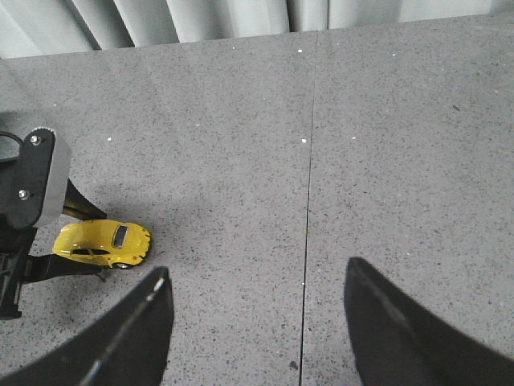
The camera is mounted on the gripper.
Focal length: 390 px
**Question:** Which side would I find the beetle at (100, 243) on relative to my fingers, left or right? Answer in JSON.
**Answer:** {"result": "left"}

